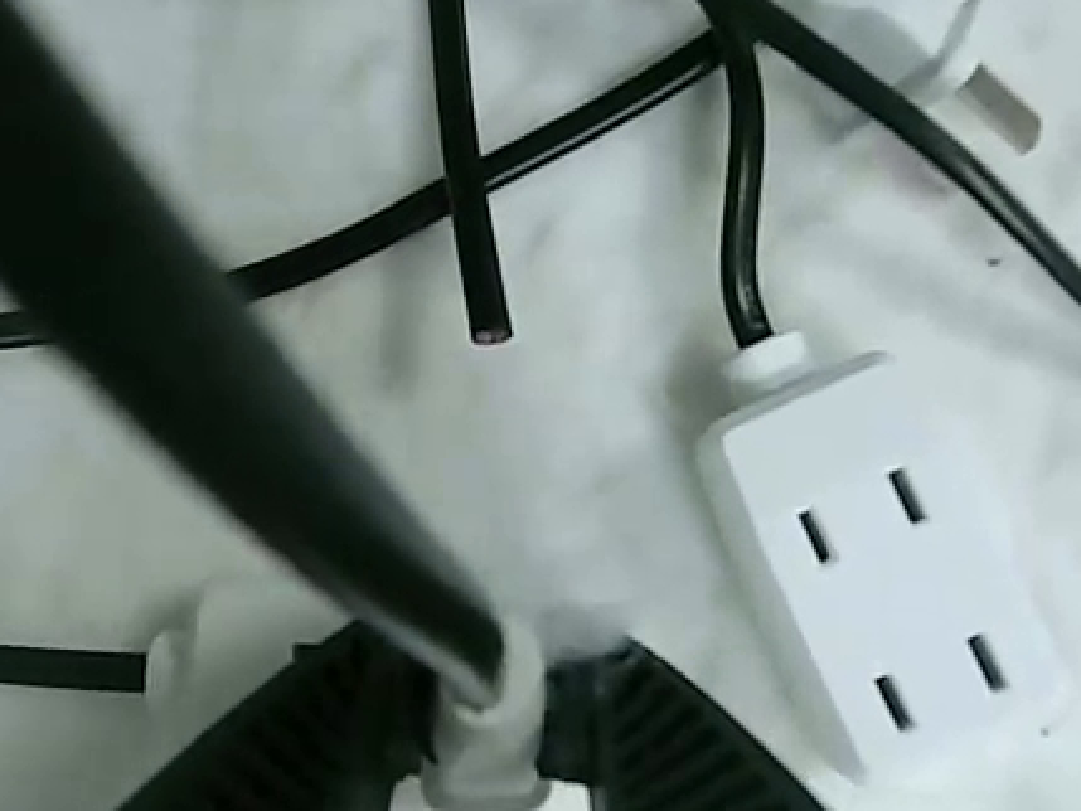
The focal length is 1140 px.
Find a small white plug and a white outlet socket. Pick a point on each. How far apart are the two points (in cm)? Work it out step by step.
Small white plug: pixel (482, 749), depth ≈ 12.2 cm
White outlet socket: pixel (880, 562), depth ≈ 13.8 cm
Gap across the image ≈ 5.1 cm
Depth gap = 13.8 - 12.2 = 1.6 cm
Distance = sqrt(gap across the image^2 + depth gap^2) = sqrt(5.1^2 + 1.6^2) = 5.3 cm
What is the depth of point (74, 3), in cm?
16.1
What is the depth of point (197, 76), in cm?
15.9
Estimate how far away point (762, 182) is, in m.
0.152
